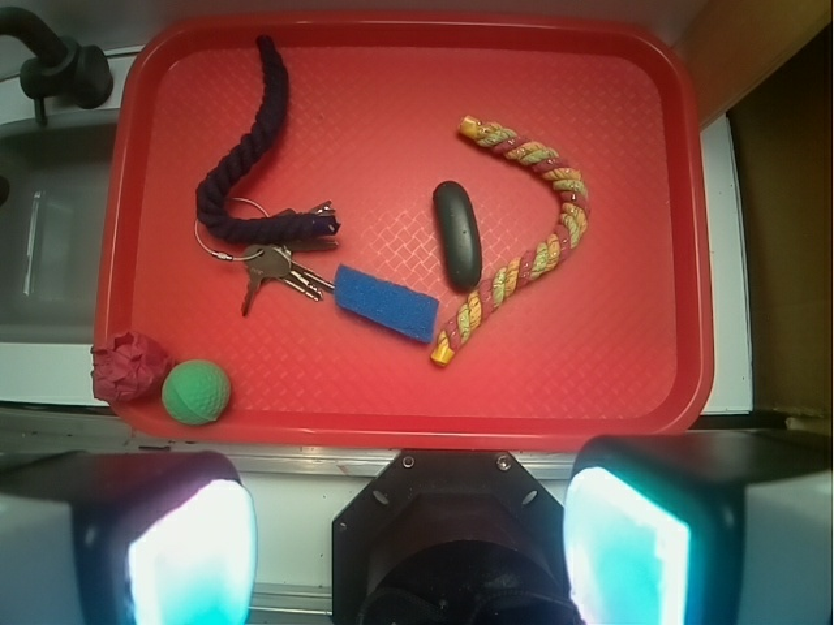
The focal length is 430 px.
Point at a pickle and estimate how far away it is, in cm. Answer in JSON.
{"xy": [455, 232], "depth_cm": 27.8}
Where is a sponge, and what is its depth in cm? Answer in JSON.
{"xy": [386, 301], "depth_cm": 28.1}
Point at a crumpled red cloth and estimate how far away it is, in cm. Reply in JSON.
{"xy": [128, 367], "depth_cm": 26.4}
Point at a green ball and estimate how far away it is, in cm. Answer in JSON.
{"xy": [197, 392], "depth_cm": 26.4}
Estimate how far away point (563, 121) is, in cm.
30.4
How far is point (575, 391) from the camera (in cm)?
28.9
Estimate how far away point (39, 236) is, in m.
0.318
